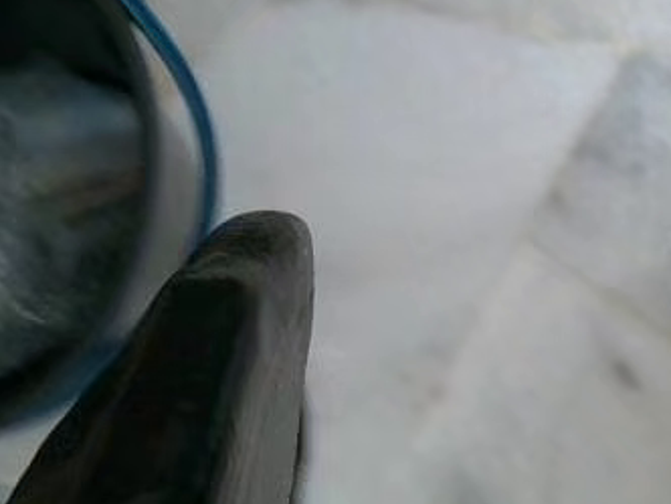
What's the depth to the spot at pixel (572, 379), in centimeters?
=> 65.6
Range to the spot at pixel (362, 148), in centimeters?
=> 66.8
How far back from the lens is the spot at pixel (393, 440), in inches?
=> 26.0
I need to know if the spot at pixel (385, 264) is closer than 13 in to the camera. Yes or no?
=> no
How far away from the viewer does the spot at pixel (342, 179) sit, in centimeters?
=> 66.8
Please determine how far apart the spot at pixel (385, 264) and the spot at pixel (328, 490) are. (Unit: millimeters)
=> 183
